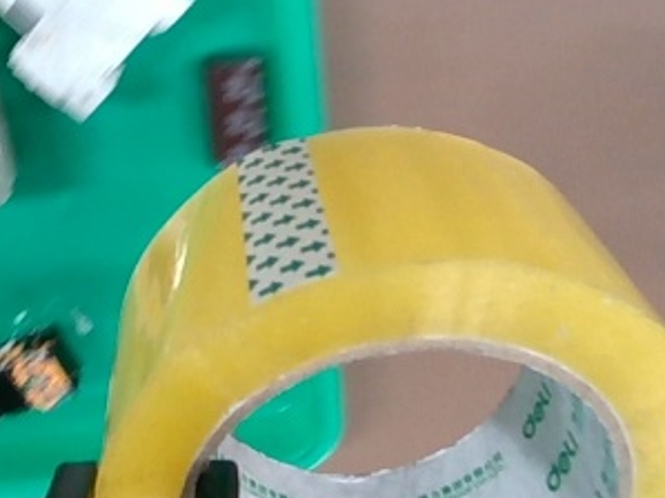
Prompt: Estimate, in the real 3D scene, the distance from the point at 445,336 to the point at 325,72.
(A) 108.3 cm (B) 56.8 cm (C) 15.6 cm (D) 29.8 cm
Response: (D) 29.8 cm

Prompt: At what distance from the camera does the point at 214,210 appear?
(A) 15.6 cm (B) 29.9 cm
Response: (A) 15.6 cm

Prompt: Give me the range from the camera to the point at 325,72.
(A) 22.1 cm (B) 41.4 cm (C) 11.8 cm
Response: (B) 41.4 cm

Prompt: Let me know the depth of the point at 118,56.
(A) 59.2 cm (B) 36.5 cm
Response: (B) 36.5 cm

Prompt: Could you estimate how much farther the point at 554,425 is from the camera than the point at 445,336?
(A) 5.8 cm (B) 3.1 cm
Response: (A) 5.8 cm

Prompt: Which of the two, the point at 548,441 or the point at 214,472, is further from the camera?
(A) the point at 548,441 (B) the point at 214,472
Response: (A) the point at 548,441

